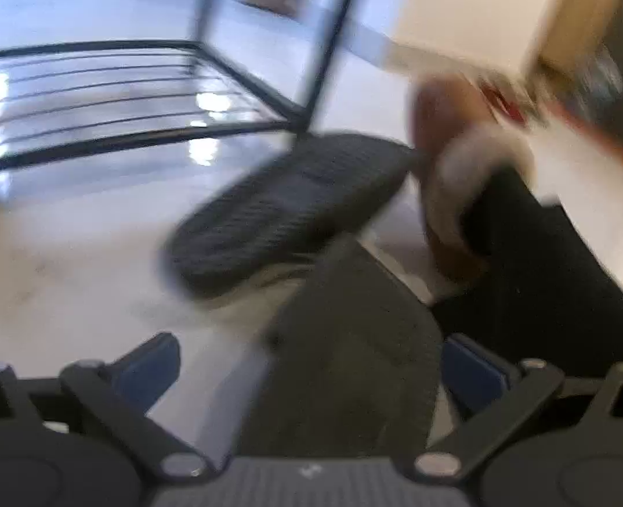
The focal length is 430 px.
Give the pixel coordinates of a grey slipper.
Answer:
[352,363]

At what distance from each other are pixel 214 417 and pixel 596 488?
24.4 cm

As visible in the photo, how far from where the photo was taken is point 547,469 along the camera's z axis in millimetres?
54

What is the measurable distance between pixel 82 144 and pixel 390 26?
3.296ft

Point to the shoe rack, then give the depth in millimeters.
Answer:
[142, 96], 570 millimeters

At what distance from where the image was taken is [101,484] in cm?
5.1

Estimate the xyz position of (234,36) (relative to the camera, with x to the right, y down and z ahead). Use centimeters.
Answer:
(-19.6, -55.1, 98.8)

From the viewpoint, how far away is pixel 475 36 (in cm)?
133.6

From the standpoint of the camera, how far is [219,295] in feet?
1.105

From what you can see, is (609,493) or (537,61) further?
(537,61)

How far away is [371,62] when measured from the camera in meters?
1.133

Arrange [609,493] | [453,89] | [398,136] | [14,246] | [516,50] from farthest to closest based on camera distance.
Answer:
[516,50]
[398,136]
[453,89]
[14,246]
[609,493]

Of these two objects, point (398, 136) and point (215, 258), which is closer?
point (215, 258)

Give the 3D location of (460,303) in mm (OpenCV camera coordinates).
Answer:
(135, 46, 373)

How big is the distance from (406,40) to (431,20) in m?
0.117

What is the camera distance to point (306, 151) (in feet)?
1.351

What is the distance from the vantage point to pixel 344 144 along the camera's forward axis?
0.426m

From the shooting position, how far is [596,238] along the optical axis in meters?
0.719

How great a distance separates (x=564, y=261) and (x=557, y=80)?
2459mm
